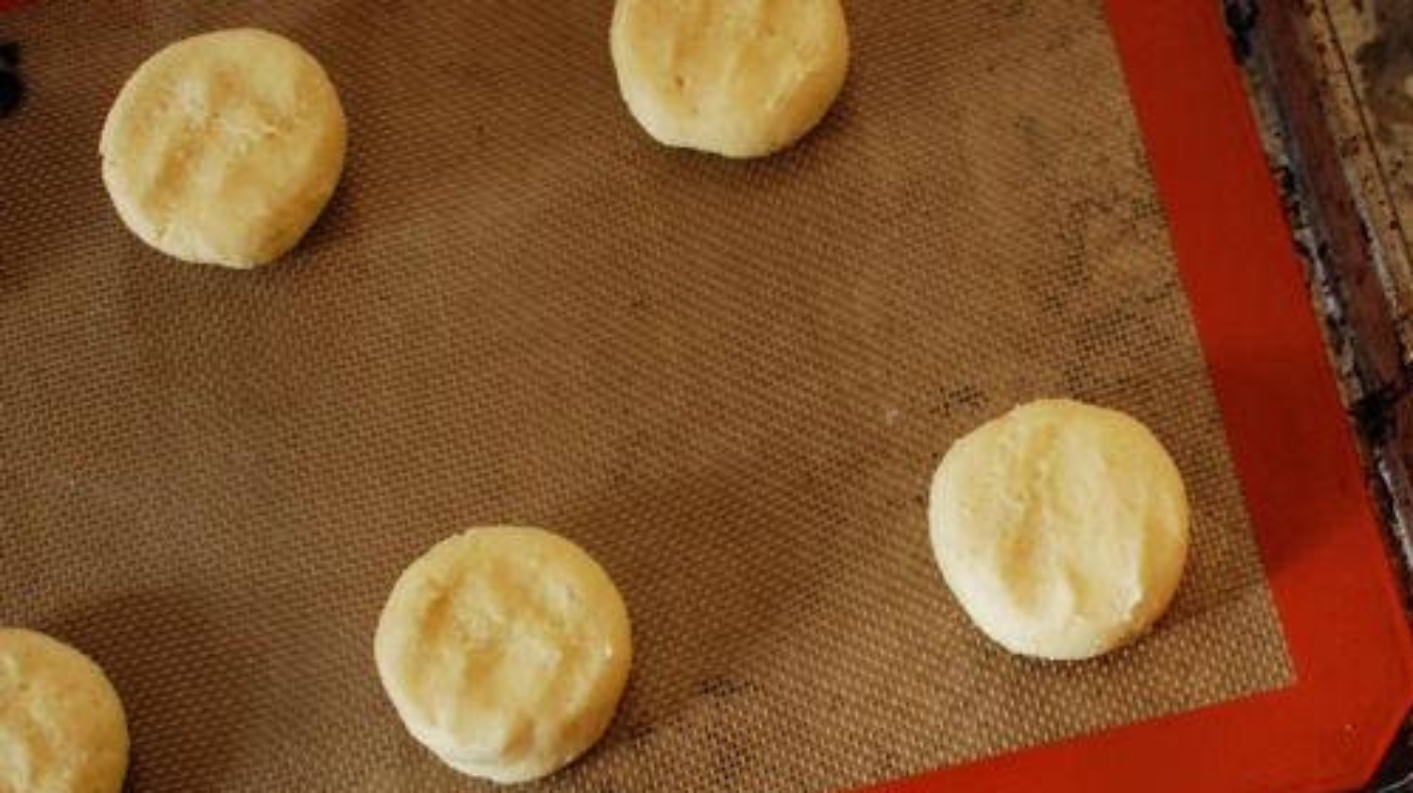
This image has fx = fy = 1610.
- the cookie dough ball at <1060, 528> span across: 2.2 in.
